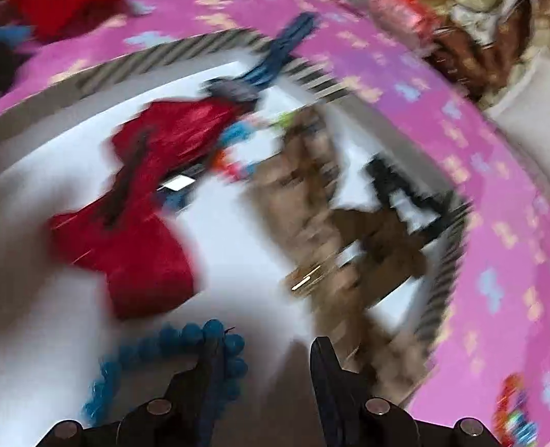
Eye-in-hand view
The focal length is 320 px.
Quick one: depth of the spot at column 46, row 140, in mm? 144 mm or so.
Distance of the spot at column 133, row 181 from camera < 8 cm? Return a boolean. false
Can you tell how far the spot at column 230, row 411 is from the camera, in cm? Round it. Approximately 11 cm.
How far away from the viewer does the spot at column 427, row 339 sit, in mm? Estimated at 126 mm.
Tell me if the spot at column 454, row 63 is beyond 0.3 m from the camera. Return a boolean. true
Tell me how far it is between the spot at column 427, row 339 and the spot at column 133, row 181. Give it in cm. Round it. It's about 15 cm.
